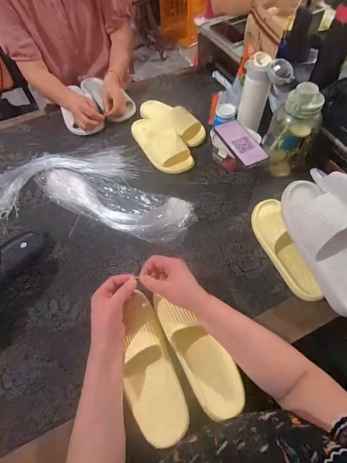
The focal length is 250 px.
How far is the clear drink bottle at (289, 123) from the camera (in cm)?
60.2
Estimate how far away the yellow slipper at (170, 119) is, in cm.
78.2
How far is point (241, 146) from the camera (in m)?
0.65
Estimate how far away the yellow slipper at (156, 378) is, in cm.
43.4
